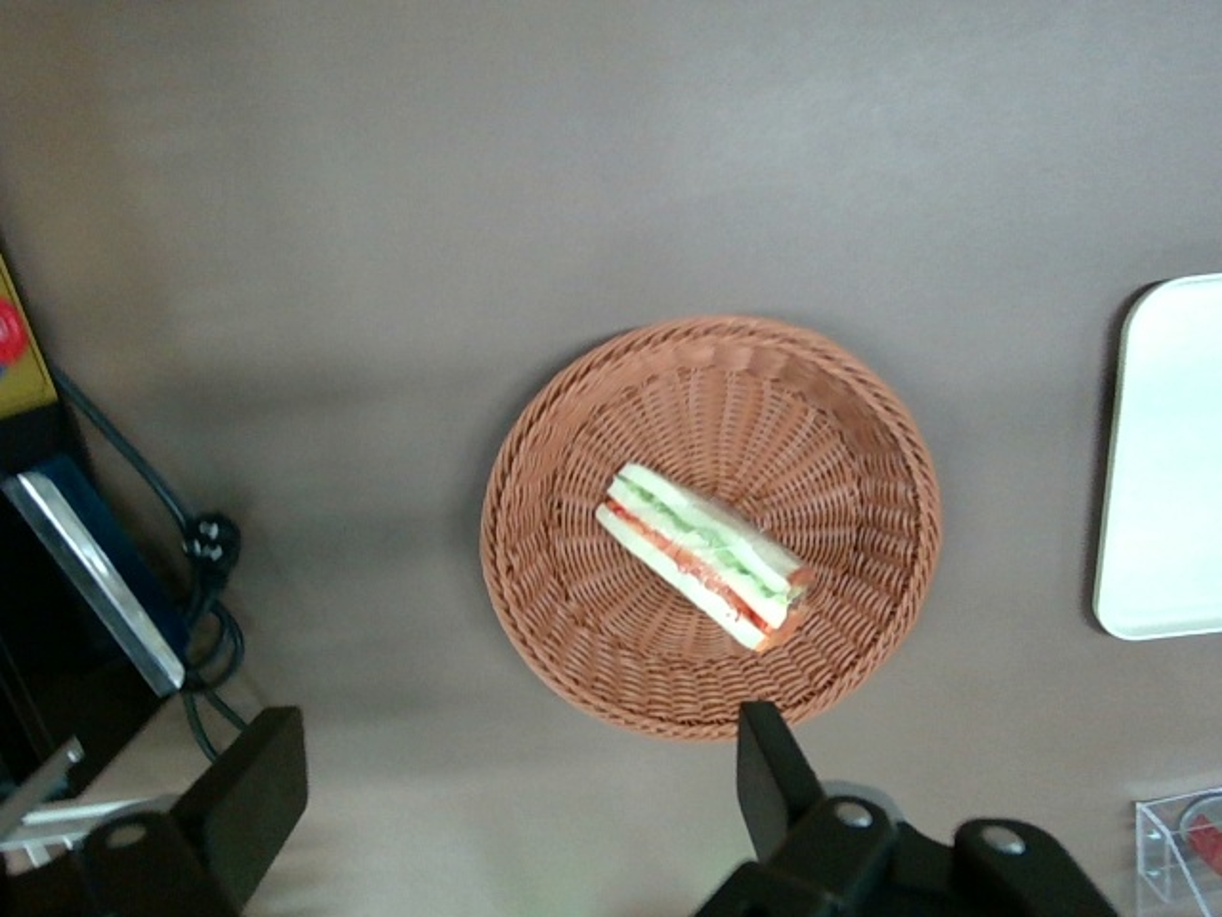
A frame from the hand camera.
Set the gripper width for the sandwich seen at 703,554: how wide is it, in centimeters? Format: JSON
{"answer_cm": 5.8}
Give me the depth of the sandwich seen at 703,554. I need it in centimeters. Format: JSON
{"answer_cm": 43.8}
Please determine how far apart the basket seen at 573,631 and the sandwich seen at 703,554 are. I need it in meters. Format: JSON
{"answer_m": 0.137}
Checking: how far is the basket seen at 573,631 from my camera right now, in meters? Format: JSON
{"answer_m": 0.527}
